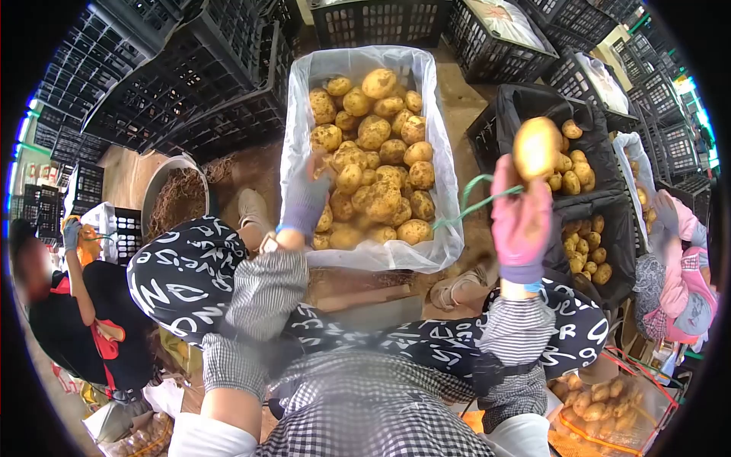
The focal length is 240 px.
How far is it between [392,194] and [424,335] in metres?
0.284

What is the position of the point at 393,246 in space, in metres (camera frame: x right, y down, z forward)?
(0.044, 0.024, 0.436)

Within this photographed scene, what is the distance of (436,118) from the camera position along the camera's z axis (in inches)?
17.51

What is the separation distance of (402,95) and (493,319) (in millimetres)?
552

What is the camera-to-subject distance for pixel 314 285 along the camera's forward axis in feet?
2.306

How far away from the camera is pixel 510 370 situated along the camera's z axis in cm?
25.5

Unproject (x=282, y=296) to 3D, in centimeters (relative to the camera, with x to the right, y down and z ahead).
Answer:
(-11.6, 8.3, 28.9)

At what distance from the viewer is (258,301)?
27.1 cm

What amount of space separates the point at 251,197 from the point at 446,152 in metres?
0.601

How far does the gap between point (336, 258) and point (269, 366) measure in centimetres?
23.4

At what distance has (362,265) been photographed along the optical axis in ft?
1.339

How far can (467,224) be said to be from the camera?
29.62 inches

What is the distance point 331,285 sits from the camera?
0.713 m

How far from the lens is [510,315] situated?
26.3 cm

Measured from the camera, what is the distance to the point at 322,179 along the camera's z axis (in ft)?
1.171

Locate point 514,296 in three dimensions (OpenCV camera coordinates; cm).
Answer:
(19.7, 8.6, 26.8)

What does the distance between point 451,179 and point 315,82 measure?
430 mm
